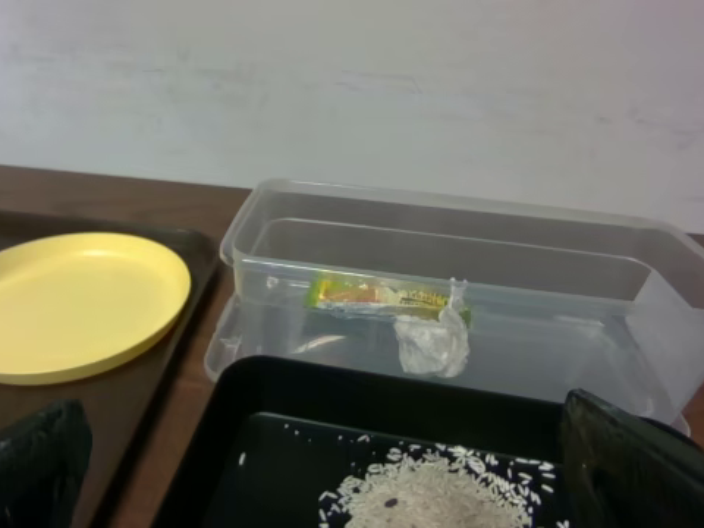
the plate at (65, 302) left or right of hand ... Left
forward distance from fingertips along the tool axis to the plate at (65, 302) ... 10.1 in
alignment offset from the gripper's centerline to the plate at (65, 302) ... 7.9 in left / 4.5 in down
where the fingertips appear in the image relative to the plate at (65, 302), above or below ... Below
